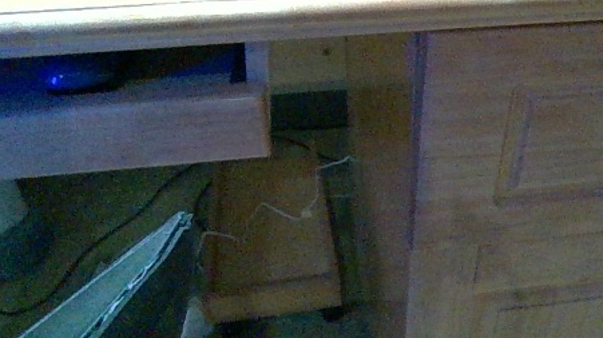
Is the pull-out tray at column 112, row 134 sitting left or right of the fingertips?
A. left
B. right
A
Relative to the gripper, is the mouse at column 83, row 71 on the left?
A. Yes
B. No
A
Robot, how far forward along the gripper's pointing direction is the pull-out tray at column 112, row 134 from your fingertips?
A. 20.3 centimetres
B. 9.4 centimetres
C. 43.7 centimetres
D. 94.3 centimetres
A
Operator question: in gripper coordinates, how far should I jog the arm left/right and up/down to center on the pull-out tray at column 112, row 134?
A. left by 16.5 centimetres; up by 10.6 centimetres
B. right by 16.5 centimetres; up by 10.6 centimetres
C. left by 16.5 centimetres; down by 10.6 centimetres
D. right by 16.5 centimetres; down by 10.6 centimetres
C
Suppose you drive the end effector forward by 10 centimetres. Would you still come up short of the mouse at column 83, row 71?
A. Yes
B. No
A
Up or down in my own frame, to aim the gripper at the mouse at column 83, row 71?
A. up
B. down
B
